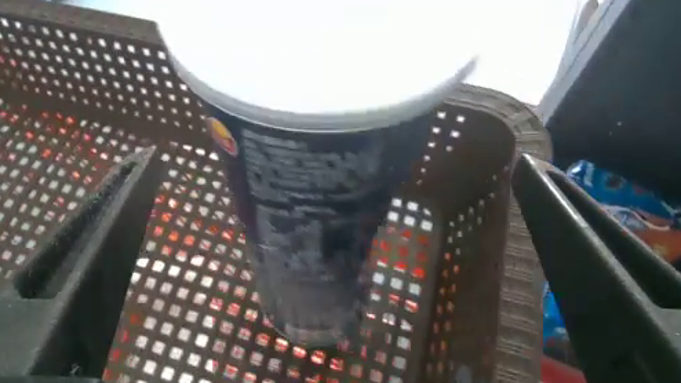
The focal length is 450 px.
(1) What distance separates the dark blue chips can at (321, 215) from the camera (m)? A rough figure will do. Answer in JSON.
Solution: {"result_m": 0.11}
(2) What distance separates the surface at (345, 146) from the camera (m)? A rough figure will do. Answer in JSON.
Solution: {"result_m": 0.09}
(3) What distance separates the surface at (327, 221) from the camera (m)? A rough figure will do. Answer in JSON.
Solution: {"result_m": 0.12}
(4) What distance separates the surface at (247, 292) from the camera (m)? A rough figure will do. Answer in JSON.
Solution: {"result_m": 0.28}
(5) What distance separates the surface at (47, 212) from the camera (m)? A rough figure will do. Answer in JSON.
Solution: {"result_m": 0.30}
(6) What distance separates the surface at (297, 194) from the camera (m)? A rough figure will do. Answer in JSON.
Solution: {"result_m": 0.11}
